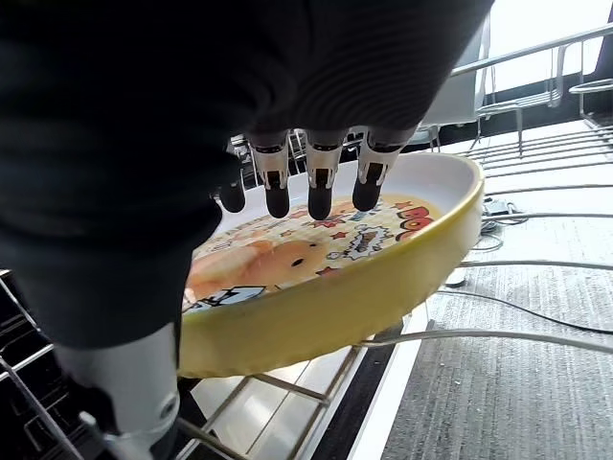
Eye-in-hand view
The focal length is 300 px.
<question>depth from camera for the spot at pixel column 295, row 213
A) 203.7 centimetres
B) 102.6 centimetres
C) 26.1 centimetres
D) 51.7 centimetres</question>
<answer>C</answer>
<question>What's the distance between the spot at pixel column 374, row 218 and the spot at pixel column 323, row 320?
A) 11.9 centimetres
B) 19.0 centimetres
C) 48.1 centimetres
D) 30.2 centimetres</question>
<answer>A</answer>
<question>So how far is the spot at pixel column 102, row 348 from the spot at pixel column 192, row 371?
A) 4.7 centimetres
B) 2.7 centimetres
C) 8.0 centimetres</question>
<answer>A</answer>
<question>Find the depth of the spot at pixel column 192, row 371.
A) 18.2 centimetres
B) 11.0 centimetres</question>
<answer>B</answer>
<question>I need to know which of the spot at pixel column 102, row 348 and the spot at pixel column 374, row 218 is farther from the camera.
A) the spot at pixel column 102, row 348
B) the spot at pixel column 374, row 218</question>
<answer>B</answer>
